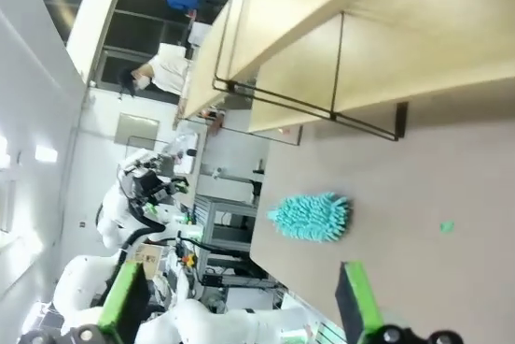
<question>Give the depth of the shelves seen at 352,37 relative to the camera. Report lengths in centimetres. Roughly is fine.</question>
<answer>It's roughly 49 cm from the lens.</answer>
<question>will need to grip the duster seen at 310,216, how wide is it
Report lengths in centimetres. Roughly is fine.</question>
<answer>Looks like 11 cm.</answer>
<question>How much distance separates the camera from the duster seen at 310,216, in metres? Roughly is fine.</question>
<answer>Roughly 0.74 m.</answer>
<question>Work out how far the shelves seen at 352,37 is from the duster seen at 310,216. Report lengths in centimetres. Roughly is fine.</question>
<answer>40 cm</answer>
